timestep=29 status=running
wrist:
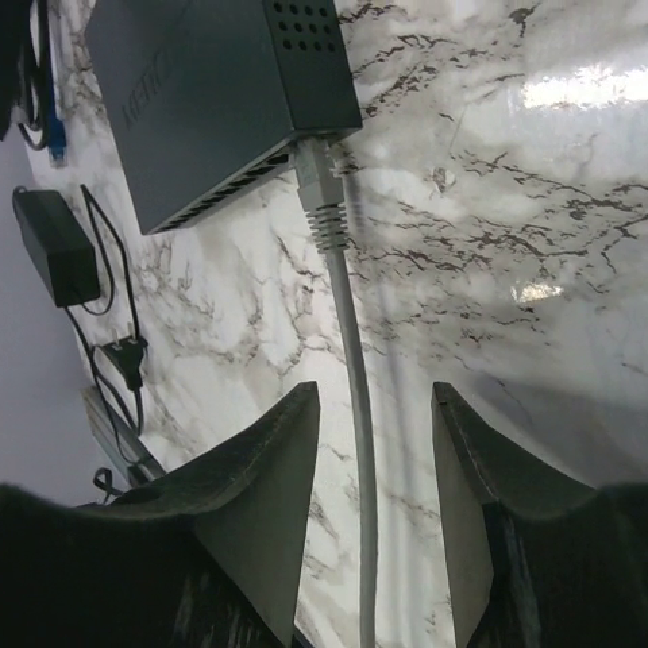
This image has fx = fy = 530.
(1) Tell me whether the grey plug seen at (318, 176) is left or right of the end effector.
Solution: My answer: left.
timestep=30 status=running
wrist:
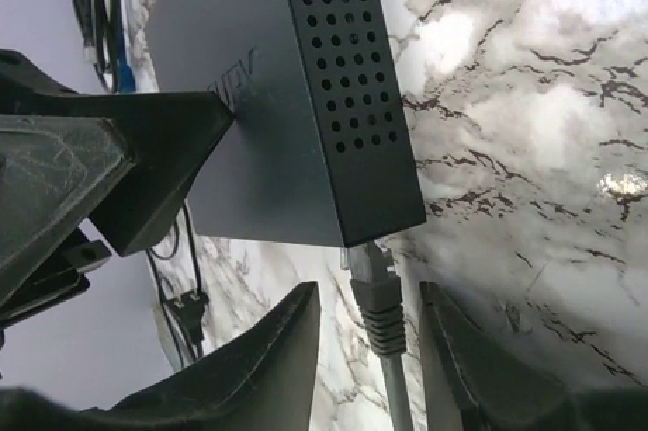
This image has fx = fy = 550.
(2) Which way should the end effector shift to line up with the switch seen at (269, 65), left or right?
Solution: Confirmed: left.
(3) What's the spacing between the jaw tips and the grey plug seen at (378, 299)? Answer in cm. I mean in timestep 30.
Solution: About 0.6 cm.
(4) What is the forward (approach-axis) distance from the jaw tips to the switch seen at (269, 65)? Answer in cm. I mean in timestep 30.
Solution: 4.2 cm or so.
